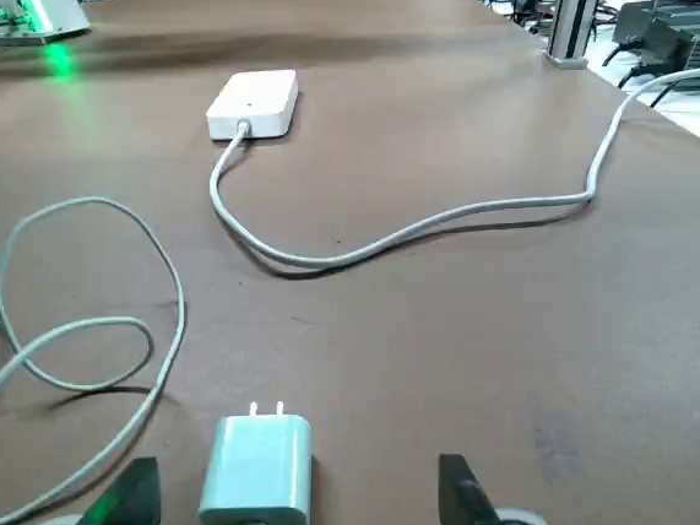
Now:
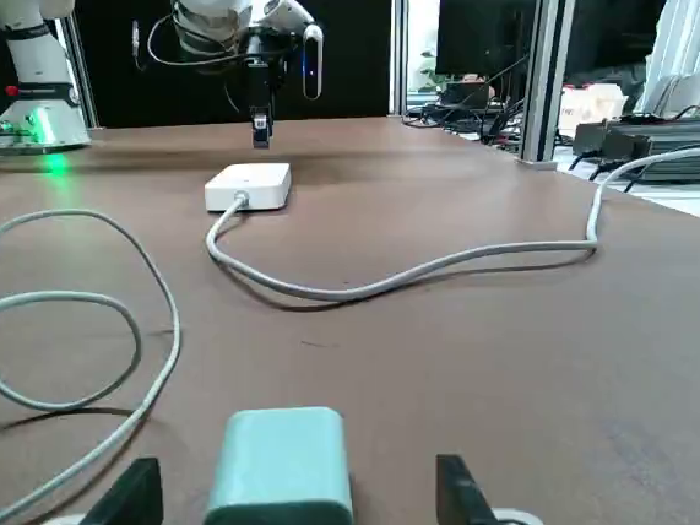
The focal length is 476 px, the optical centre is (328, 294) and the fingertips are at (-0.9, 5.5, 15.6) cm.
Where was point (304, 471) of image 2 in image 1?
[272, 480]
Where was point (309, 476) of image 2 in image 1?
[275, 485]
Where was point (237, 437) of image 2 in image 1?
[222, 445]
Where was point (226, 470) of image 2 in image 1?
[212, 474]
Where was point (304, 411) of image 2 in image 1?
[278, 419]
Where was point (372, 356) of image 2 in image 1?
[353, 335]
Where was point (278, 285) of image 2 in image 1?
[272, 253]
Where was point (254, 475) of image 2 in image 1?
[233, 482]
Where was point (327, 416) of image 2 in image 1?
[297, 426]
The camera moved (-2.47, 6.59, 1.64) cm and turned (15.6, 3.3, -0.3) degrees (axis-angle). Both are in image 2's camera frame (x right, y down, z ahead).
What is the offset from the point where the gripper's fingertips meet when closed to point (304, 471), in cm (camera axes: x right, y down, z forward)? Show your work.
Match in image 1: (272, 480)
Lens distortion: small
Corrected for the turn = (272, 480) rotated by (-15.6, -3.3, 0.3) degrees = (231, 654)
Disparity in y = 654 - 471 = 183 px
Pixels from centre = 654 - 294 = 360 px
Depth = (focal length * move down - pixels from centre * move ahead) / disparity = (476 * 6.59 - 360 * 1.64) / 183 = (3136.84 - 590.4) / 183 = 2546.44 / 183 = 13.9 cm
Right of the camera = (x - centre x) * depth / focal length = (304 - 328) * 13.9 / 476 = -0.7 cm
Down from the camera = (y - centre y) * depth / focal length = (471 - 294) * 13.9 / 476 = 5.2 cm
Offset = (right, down, depth) - fingertips = (-0.7, 5.2, 13.9) - (-0.9, 5.5, 15.6) = (0.2, -0.3, -1.7) cm
Between the fingers? yes
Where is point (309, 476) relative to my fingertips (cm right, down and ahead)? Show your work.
Match in image 1: (275, 485)
Lens distortion: small
Corrected for the turn = (275, 485) rotated by (-15.6, -3.3, 0.3) degrees = (234, 661)
Disparity in y = 661 - 476 = 185 px
Pixels from centre = 661 - 294 = 367 px
Depth = (focal length * move down - pixels from centre * move ahead) / disparity = (476 * 6.59 - 367 * 1.64) / 185 = (3136.84 - 601.88) / 185 = 2534.96 / 185 = 13.7 cm
Right of the camera = (x - centre x) * depth / focal length = (309 - 328) * 13.7 / 476 = -0.5 cm
Down from the camera = (y - centre y) * depth / focal length = (476 - 294) * 13.7 / 476 = 5.2 cm
Offset = (right, down, depth) - fingertips = (-0.5, 5.2, 13.7) - (-0.9, 5.5, 15.6) = (0.4, -0.3, -1.9) cm
Between the fingers? yes
